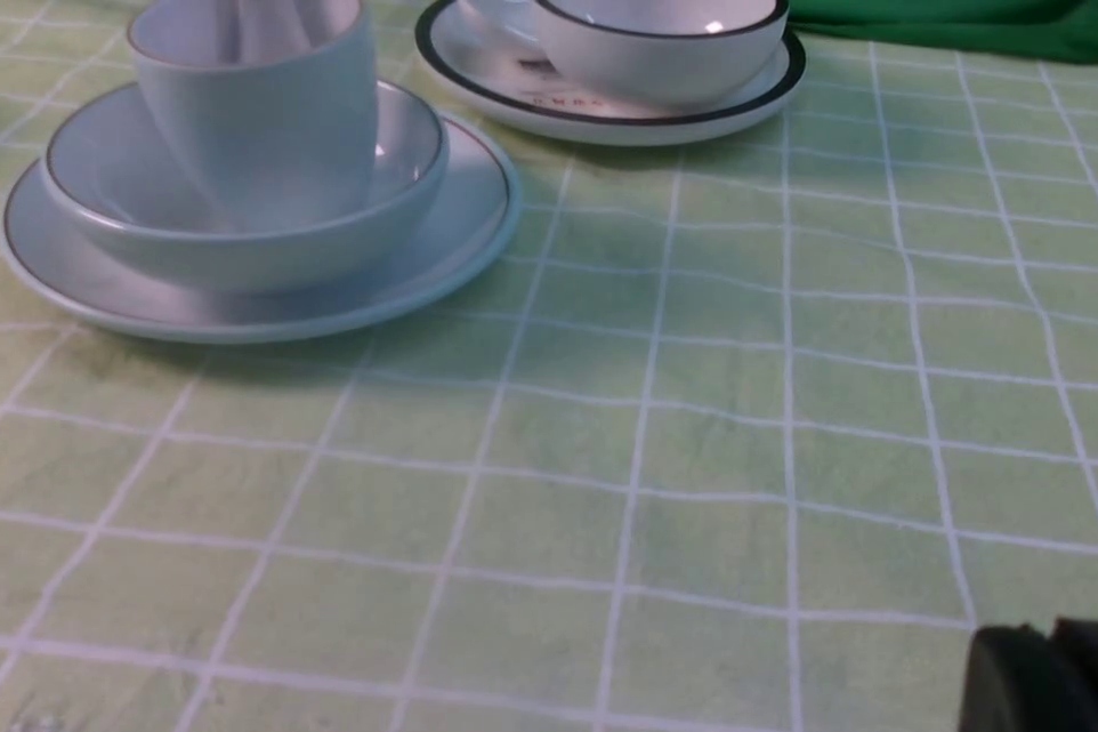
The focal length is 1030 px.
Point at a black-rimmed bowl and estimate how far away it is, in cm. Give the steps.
Pixel: (659, 46)
Edge pixels: (547, 55), (772, 55)
Apparent size = 772 - 547 = 225 px
Actual size ≈ 9.8 cm
Distance from the camera = focal length × actual size / apparent size = 1030 × 9.8 / 225 = 44.9 cm
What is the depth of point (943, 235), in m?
0.44
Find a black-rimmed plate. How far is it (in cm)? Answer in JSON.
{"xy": [648, 126], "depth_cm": 44.7}
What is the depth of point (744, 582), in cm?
28.6
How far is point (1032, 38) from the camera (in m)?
0.59
